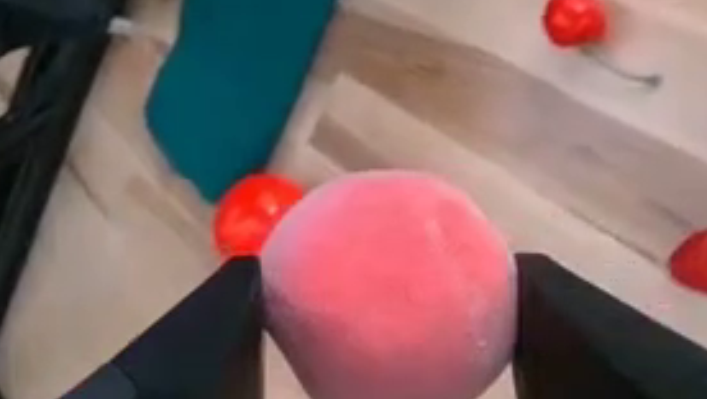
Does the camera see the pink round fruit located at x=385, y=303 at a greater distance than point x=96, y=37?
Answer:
no
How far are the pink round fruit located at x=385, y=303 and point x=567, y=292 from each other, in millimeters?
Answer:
It's about 20mm.
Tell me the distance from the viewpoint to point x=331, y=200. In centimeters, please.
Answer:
Around 10.1cm.
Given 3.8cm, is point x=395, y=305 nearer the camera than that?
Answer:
no
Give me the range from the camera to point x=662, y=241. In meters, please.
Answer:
The depth is 0.329m.
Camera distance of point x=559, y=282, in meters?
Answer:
It's roughly 0.097m from the lens.
